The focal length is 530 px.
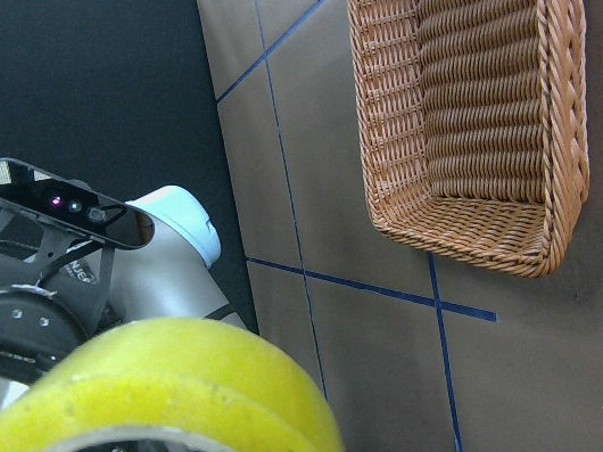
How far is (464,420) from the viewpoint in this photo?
595 mm

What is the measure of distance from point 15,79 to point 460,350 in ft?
3.63

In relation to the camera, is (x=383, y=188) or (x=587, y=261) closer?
(x=587, y=261)

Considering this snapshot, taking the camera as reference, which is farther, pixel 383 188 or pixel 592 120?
pixel 383 188

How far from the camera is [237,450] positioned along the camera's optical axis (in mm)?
105

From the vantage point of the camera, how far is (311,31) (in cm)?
76.2

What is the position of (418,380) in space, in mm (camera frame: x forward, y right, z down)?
(673, 148, 197)

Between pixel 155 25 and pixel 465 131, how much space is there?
3.296 ft

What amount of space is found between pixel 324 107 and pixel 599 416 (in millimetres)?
513

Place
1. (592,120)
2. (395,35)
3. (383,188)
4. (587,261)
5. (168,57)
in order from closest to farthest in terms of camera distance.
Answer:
(592,120) → (587,261) → (395,35) → (383,188) → (168,57)

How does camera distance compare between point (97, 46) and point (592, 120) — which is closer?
point (592, 120)

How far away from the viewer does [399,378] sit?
0.72m

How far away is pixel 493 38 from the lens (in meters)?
0.44

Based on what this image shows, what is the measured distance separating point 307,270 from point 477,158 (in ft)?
1.69

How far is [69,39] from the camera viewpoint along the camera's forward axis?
1.20m

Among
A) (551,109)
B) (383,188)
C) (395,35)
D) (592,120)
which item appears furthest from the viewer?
(383,188)

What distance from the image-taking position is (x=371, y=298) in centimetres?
74.7

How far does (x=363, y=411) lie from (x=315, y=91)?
0.51m

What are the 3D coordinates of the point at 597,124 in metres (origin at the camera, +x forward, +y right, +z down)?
(0.378, 0.208, -0.071)

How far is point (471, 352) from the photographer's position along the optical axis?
561 millimetres

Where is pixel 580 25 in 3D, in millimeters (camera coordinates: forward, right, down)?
(365, 189, -136)

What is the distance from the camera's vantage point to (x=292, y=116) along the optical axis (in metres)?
0.88

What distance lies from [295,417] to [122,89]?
1.26m
